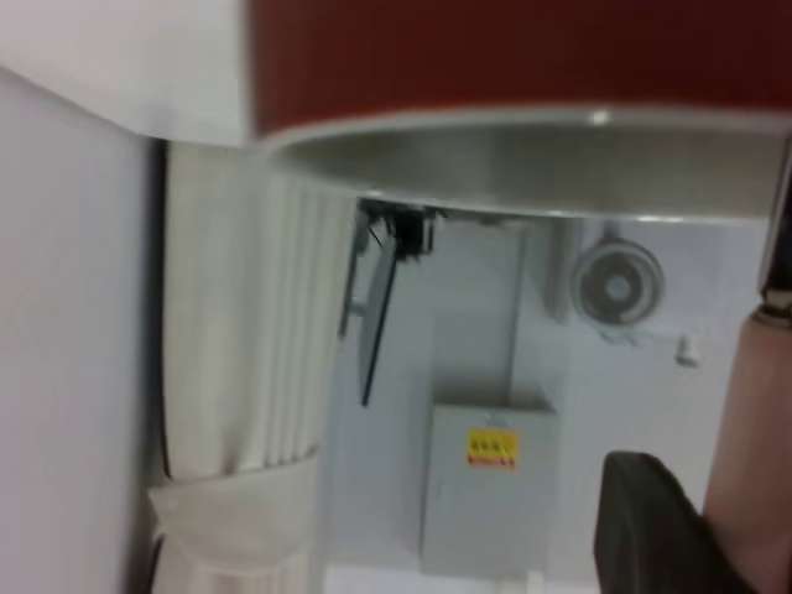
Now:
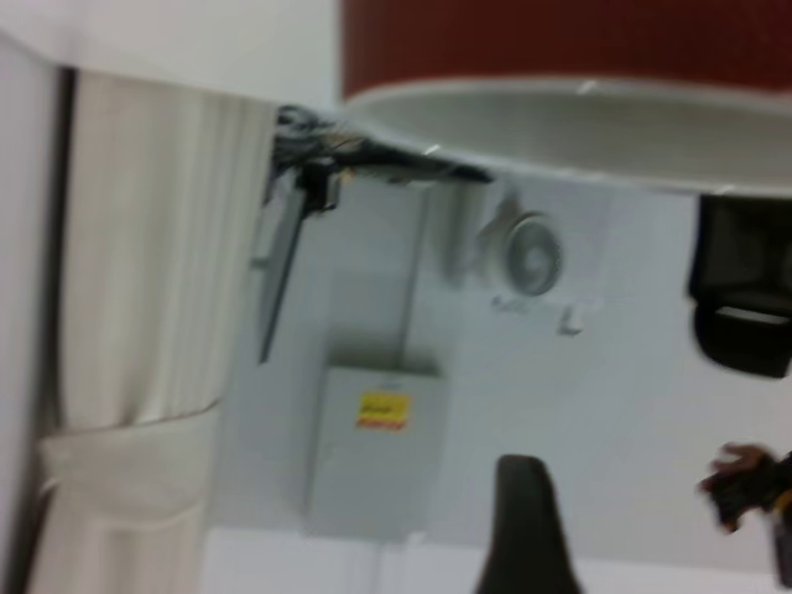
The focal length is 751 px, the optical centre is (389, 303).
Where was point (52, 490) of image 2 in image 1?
[162, 538]
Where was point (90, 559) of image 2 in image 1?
out of view
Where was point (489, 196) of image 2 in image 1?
[588, 231]
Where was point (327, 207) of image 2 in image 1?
[423, 250]
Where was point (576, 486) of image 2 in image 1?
hidden
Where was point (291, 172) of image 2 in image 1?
[384, 220]
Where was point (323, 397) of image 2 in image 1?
[430, 438]
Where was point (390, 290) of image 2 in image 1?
[492, 327]
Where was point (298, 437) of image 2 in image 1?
[408, 479]
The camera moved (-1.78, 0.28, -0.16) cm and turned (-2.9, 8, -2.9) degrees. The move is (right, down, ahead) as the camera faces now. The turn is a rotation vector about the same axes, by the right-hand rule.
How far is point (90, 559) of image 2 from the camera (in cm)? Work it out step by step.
Match in image 1: out of view, so can't triangulate
Depth: about 71.1 cm
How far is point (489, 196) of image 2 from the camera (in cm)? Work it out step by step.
Match in image 1: (588, 231)
Lens distortion: small
Corrected for the turn = (588, 231) rotated by (2.9, -8, 2.9) degrees = (484, 202)
Parallax in y = 202 - 196 = 6 px, too small to triangulate
Depth: about 280.3 cm
